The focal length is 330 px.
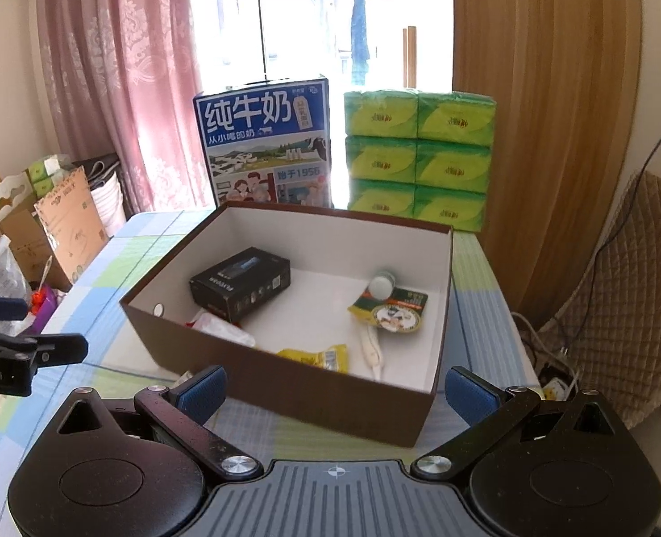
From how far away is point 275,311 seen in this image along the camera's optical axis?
47.6 centimetres

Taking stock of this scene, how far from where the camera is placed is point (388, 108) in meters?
0.528

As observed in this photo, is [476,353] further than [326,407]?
Yes

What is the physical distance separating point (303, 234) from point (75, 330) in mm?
442

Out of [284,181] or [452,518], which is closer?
[452,518]

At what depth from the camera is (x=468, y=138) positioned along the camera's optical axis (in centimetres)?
51.0

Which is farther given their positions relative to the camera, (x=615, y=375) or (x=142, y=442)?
(x=615, y=375)

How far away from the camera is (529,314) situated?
0.913 m

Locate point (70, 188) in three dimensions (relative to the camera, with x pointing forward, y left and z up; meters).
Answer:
(1.054, 1.081, 0.351)

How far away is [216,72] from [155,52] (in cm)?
32.8

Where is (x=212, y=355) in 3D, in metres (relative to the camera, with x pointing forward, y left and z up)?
(0.309, 0.117, -0.084)

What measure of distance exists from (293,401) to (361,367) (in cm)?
10.9

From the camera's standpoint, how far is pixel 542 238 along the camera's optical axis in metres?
0.752

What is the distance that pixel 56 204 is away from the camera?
95.7 cm

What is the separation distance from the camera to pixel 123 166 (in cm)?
142.8

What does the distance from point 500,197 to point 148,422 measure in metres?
0.791

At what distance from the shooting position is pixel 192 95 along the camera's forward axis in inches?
51.66
